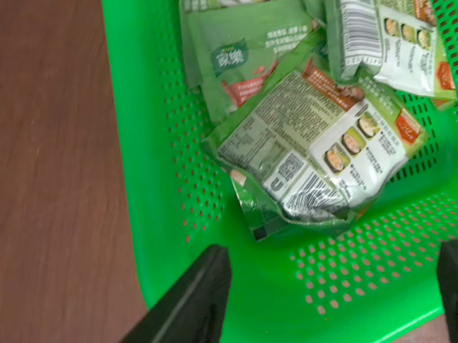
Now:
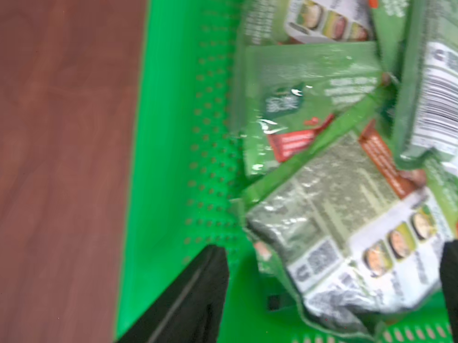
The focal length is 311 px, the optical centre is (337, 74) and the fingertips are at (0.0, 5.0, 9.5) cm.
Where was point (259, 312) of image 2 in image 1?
[252, 243]
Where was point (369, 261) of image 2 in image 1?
[330, 161]
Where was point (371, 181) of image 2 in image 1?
[318, 102]
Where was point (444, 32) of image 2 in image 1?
out of view
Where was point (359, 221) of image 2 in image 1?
[315, 132]
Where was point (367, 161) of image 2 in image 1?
[312, 89]
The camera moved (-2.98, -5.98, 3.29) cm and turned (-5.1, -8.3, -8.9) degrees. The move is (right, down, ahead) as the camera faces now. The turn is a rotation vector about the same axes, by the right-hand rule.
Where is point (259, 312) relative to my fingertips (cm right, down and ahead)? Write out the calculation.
Match in image 1: (252, 243)
Lens distortion: small
Without the rotation = (252, 243) rotated by (5.1, 8.3, 8.9) degrees = (280, 194)
Parallax in y = 194 - 312 = -118 px
Pixels from centre = 194 - 74 = 120 px
Depth = (focal length × move down - pixels from centre × move ahead) / parallax = (311 × (-5.98) - 120 × 3.29) / (-118) = (-1859.78 - 394.8) / (-118) = -2254.58 / (-118) = 19.1 cm
Right of the camera ≈ -4.8 cm
Down from the camera ≈ 13.7 cm
From the fingertips = (right, down, depth) - fingertips = (-4.8, 13.7, 19.1) - (0.0, 5.0, 9.5) = (-4.8, 8.7, 9.6) cm
Between the fingers? no
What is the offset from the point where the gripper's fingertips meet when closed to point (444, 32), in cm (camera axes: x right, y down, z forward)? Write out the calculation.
Match in image 1: out of view, so can't triangulate
Depth ≈ 20.2 cm
Right of the camera ≈ 6.9 cm
Down from the camera ≈ -2.5 cm
From the fingertips = (right, down, depth) - fingertips = (6.9, -2.5, 20.2) - (0.0, 5.0, 9.5) = (6.9, -7.5, 10.7) cm
Between the fingers? no
